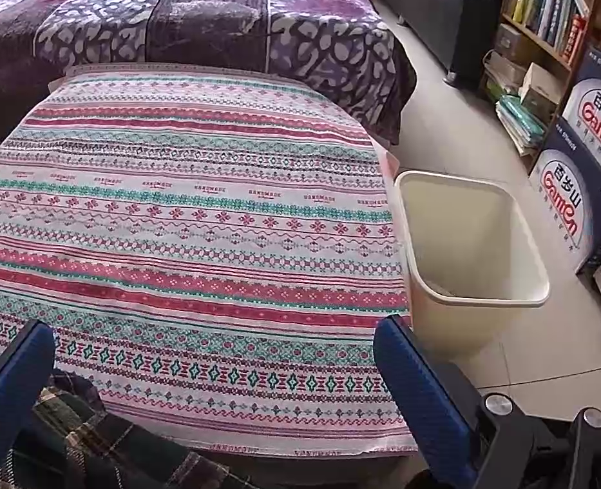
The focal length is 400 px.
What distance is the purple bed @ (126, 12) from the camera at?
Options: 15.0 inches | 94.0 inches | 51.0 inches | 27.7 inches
27.7 inches
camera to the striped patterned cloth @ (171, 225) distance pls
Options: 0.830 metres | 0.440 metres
0.440 metres
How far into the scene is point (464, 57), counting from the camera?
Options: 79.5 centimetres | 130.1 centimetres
130.1 centimetres
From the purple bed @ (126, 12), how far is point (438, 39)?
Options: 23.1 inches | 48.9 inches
48.9 inches
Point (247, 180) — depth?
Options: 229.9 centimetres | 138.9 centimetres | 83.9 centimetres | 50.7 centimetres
50.7 centimetres
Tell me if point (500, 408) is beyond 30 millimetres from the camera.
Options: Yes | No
Yes
